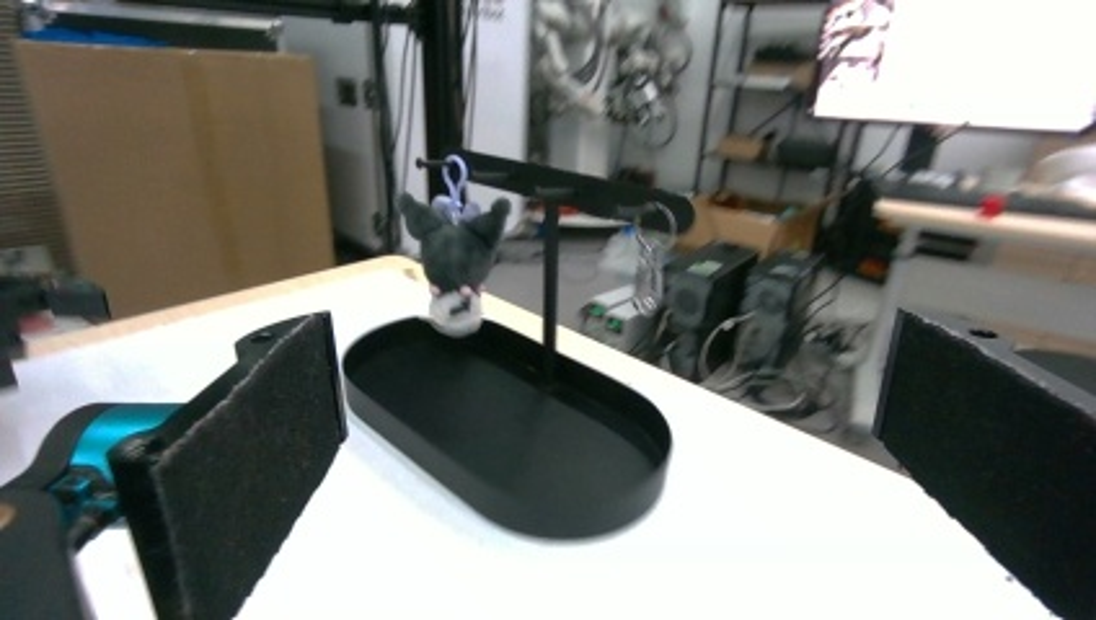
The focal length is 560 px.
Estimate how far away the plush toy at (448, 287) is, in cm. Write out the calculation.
Real span ≈ 10.1 cm
Edge pixels: (446, 331), (452, 218)
Span in pixels = √((452 - 446)² + (331 - 218)²) = 113 px
Distance = focal length · real span / span in pixels = 560 · 10.1 / 113 = 50.1 cm
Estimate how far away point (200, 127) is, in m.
1.760
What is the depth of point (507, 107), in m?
2.757
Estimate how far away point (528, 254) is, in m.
2.860
